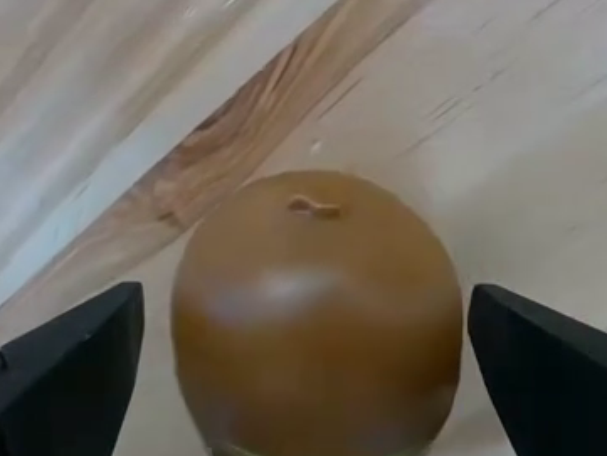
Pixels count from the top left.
Query: Which is closer: the surface at <283, 404>, the surface at <76, 233>?
Result: The surface at <283, 404>
Query: How far away does the surface at <49, 74> sit from the point where this was shot? Use cm. Round it. Don't use digits.
Result: Ten centimetres
Query: Could you tell me how far apart the surface at <49, 74> and the surface at <283, 404> really are? Use cm. Round it. Don't use digits.
Result: Eight centimetres
